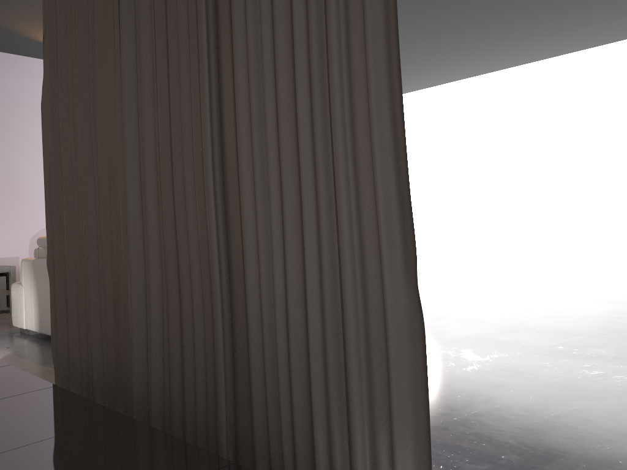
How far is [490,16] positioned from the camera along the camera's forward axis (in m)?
5.86

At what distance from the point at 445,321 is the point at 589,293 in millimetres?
2109

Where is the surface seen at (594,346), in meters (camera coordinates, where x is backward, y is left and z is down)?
(-3.37, -1.75, 0.86)

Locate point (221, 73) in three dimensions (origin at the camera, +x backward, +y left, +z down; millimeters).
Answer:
(-1521, 257, -377)

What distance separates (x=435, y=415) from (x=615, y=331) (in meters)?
2.11

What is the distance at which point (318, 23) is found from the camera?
4.14 ft

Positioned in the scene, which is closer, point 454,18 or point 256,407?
point 256,407

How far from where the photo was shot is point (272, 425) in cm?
138

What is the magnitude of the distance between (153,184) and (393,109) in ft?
3.26

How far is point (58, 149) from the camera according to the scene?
2331 mm

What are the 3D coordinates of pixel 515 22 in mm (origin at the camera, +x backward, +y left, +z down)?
(-6098, -2269, -2084)

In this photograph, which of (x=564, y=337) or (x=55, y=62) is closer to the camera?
(x=55, y=62)

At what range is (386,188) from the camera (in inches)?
43.5

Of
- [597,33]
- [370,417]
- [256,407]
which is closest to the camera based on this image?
[370,417]

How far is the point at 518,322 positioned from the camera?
4.24 meters

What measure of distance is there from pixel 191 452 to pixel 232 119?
85cm

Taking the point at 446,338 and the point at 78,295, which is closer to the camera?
the point at 78,295

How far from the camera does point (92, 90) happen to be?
2070 millimetres

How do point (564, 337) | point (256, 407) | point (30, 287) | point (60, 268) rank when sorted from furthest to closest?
1. point (30, 287)
2. point (564, 337)
3. point (60, 268)
4. point (256, 407)

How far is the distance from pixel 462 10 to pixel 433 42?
0.98 meters

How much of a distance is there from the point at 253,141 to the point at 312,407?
0.67m

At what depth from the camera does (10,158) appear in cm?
624

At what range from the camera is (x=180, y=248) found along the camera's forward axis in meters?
1.66
